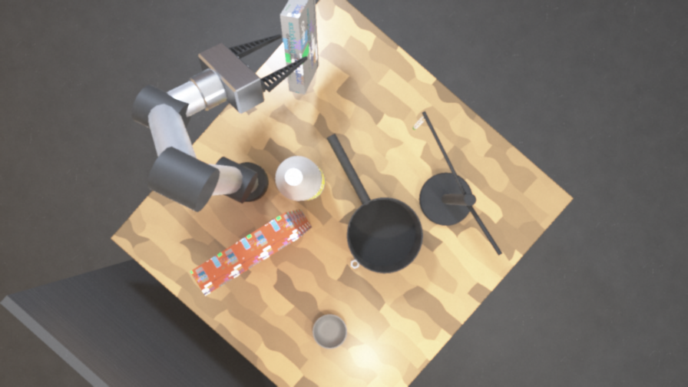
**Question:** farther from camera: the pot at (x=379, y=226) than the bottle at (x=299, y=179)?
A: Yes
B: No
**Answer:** A

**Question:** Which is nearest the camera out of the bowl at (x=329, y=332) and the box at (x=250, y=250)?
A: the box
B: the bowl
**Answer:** A

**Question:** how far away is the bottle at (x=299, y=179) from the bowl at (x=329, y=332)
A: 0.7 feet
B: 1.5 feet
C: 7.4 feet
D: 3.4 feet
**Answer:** B

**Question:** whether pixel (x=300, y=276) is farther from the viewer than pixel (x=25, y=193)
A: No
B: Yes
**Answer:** A

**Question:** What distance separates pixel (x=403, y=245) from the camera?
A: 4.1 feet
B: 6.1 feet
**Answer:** A

